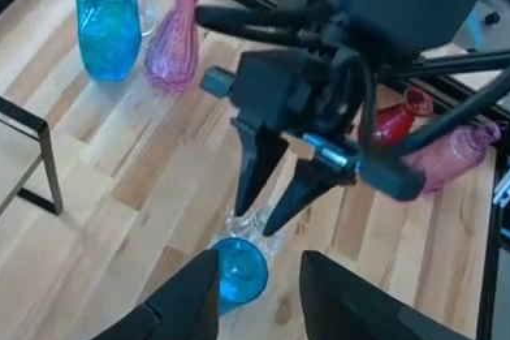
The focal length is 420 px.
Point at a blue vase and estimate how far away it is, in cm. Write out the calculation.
Location: (108, 8)
Edge pixels: (79, 27), (138, 23)
Size in pixels = sqrt((138 - 79)^2 + (27 - 23)^2) = 59 px
Actual size ≈ 6.4 cm
Distance from the camera = focal length * actual size / size in pixels = 420 * 6.4 / 59 = 45.6 cm
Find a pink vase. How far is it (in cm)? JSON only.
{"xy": [171, 60], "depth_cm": 51.4}
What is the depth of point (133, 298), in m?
0.440
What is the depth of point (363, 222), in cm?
55.8
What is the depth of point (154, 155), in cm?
51.1
